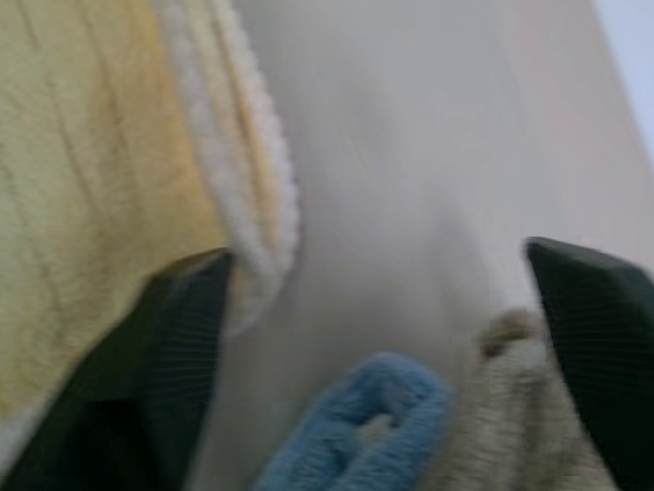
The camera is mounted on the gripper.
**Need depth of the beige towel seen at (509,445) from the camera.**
92 mm.

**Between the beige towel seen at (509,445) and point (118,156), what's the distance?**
Somewhere around 103 mm.

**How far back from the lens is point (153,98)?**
It's about 104 mm away.

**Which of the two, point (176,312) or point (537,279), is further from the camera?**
The more distant is point (537,279).

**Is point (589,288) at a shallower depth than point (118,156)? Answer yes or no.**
yes

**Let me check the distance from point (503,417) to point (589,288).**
Just about 34 mm.

